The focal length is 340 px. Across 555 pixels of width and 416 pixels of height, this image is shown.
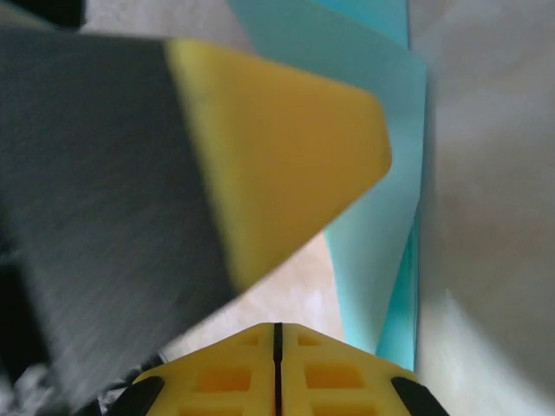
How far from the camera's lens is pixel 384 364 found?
67mm

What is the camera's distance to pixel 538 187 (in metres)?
0.07

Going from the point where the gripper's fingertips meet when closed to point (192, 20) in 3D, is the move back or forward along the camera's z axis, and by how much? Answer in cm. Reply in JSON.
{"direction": "forward", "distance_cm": 8.5}

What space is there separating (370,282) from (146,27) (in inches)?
8.90

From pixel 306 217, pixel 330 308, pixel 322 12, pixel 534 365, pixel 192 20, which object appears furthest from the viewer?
pixel 192 20

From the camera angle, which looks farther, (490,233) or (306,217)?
(490,233)

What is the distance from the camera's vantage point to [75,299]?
46 millimetres

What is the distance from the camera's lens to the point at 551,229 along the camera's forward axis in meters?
0.07

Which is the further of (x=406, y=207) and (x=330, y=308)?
(x=330, y=308)

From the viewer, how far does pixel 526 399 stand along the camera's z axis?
81 mm

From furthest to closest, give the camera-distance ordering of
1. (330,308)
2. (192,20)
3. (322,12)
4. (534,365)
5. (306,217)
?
(192,20)
(330,308)
(322,12)
(534,365)
(306,217)

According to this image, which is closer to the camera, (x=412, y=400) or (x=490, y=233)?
(x=412, y=400)

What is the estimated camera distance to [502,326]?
82 millimetres

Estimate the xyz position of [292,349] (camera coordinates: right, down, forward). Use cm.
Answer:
(0.3, 3.0, 7.4)

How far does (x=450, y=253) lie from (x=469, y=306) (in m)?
0.01

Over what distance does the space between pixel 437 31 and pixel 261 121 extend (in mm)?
61

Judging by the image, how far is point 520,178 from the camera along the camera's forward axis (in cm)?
7.3

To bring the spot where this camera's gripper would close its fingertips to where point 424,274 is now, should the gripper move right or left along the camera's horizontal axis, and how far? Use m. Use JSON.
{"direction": "right", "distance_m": 0.041}

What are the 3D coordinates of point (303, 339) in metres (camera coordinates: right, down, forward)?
(0.006, 0.030, 0.080)

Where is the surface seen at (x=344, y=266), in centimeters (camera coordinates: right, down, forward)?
(2.4, 2.0, 12.3)

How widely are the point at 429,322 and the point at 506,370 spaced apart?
0.02m

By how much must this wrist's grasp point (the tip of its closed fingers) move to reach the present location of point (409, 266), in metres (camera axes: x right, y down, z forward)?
(0.038, -0.019, 0.007)

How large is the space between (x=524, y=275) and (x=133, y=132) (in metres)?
0.09

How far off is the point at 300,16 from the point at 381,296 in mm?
98

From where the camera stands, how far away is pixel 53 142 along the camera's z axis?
0.04 metres

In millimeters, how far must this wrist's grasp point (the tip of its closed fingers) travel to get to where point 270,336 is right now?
15

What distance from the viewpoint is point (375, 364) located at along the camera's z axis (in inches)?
2.65
